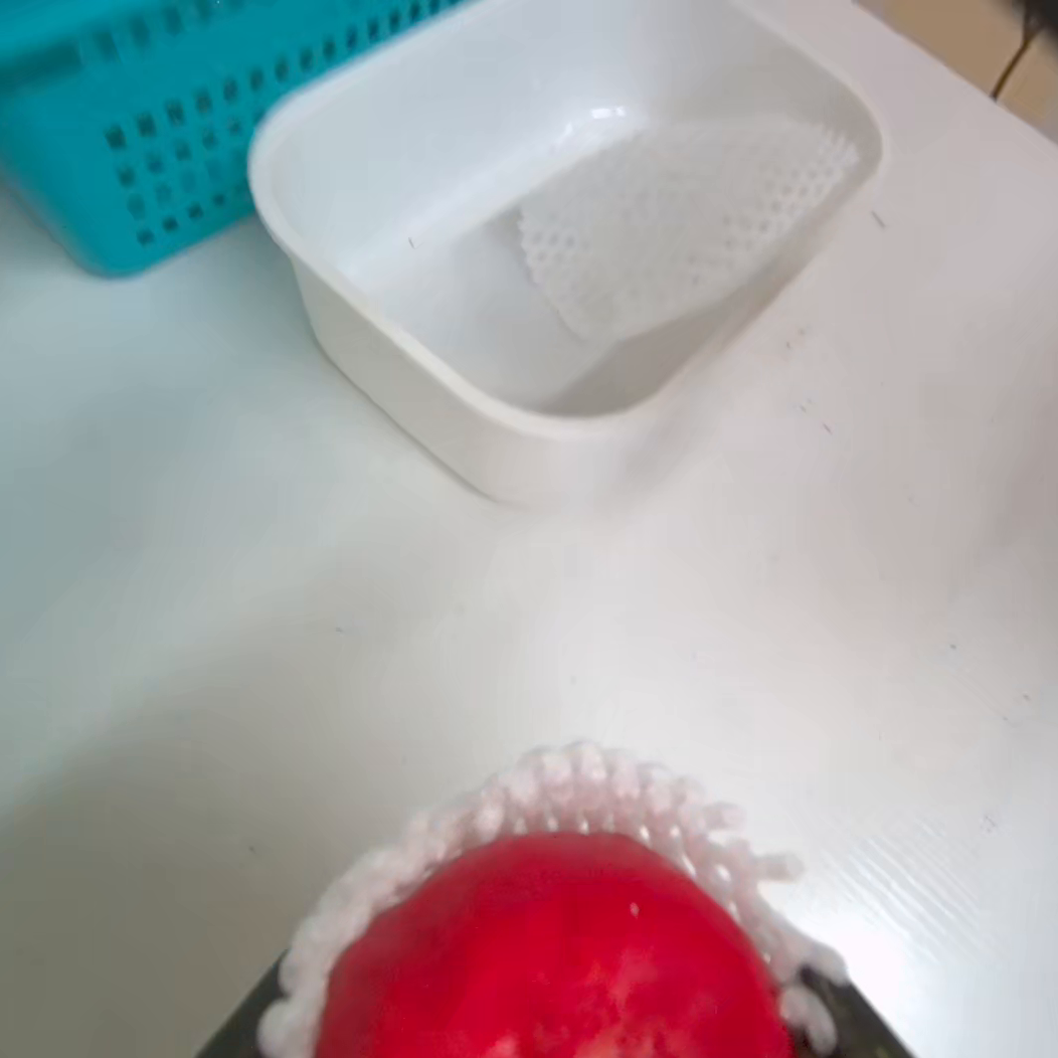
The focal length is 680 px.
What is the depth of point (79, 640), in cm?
20.8
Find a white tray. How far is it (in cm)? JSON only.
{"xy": [403, 157], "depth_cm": 26.6}
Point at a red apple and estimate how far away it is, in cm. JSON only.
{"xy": [557, 1053], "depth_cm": 6.6}
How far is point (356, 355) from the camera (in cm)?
23.8
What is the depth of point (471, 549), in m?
0.244
